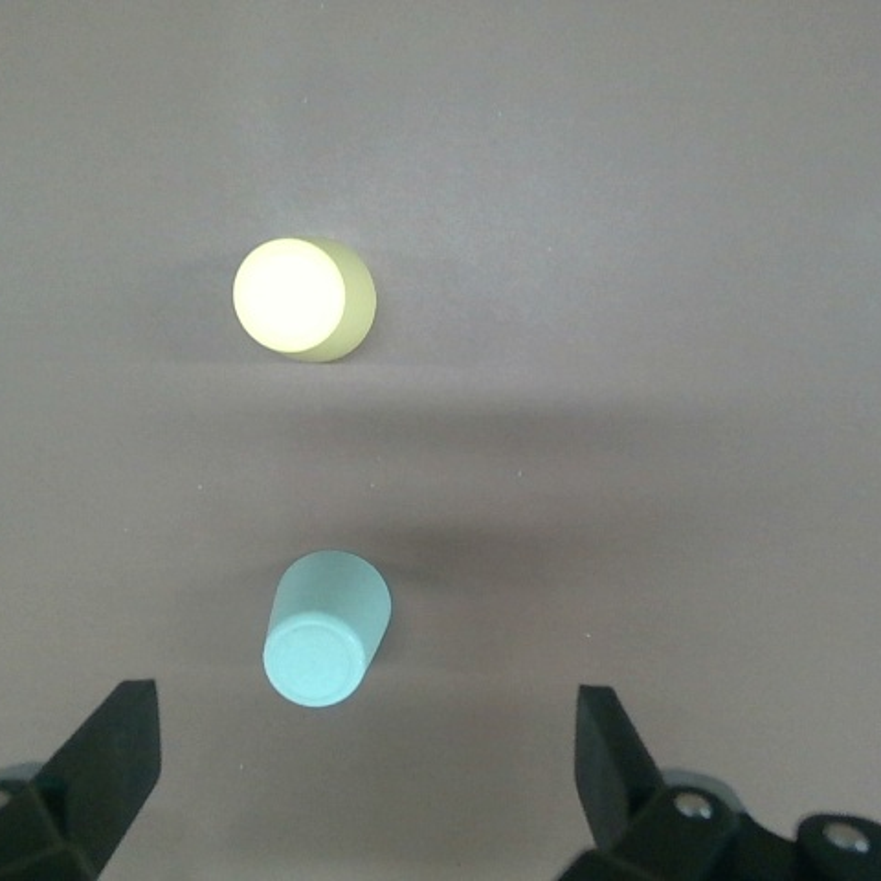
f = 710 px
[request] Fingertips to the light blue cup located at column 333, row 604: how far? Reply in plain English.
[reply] The Euclidean distance from the gripper fingertips to the light blue cup located at column 333, row 604 is 23.9 centimetres.
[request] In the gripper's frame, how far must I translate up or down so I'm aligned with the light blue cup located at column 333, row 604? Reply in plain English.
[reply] In gripper coordinates, the vertical correction needed to align with the light blue cup located at column 333, row 604 is 5.7 centimetres down.
